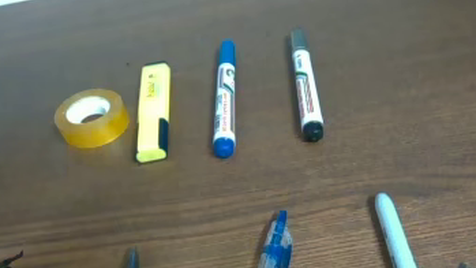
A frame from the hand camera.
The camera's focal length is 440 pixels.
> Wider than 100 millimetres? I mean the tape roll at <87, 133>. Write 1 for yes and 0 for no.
0
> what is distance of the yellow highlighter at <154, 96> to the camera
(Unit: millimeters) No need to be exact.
Around 368 millimetres.
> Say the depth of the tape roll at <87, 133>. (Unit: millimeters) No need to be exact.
Approximately 347 millimetres.
